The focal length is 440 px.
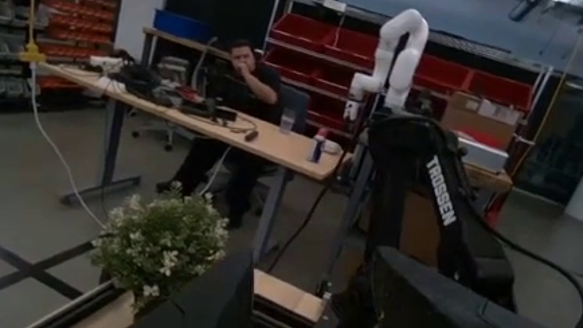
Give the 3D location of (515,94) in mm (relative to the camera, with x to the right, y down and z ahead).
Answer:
(2205, -676, 4385)

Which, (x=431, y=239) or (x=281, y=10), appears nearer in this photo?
(x=431, y=239)

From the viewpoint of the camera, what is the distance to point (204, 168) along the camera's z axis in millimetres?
2781

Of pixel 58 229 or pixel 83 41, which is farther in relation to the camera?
pixel 83 41

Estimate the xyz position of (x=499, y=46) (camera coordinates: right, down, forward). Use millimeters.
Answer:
(2387, -1345, 5150)

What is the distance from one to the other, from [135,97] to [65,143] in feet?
5.44

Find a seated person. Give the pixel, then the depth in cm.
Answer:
(238, 90), 298.2 cm

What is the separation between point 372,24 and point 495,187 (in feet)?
10.46

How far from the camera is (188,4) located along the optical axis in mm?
5250

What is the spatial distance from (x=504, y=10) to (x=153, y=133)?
4159mm

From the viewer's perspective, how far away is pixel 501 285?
48.6 cm

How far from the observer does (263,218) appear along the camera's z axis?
255.2 centimetres

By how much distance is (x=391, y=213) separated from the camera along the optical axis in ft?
2.15

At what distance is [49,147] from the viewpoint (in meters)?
3.51

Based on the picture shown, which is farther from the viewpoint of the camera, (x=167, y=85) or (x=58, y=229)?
(x=167, y=85)

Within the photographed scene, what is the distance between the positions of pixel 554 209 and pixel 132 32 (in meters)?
5.65

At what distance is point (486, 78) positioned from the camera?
4.43m

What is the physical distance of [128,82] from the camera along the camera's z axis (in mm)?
2635
